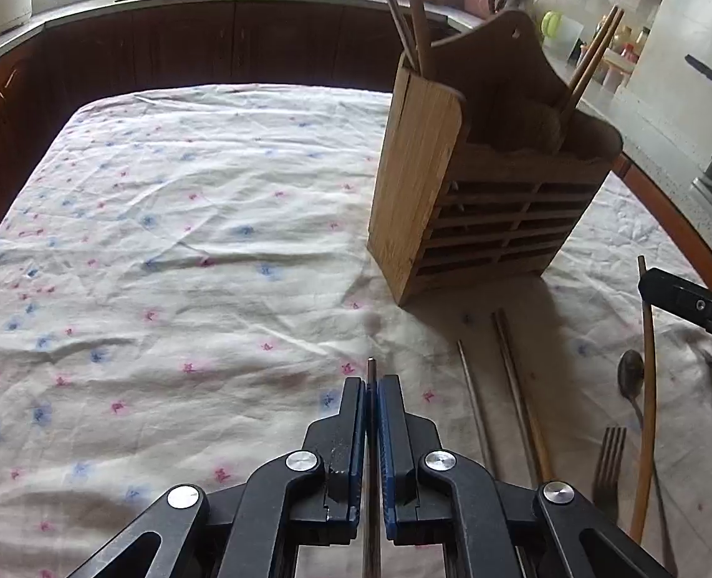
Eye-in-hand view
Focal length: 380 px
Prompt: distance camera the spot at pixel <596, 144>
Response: About 21.4 centimetres.

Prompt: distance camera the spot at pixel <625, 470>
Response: About 18.6 centimetres.

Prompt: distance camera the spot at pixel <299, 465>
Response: About 7.4 centimetres.

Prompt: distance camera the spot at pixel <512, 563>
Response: About 4.5 centimetres.

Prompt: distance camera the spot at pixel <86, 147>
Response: About 31.5 centimetres.

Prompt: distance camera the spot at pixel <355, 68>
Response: About 118.7 centimetres.

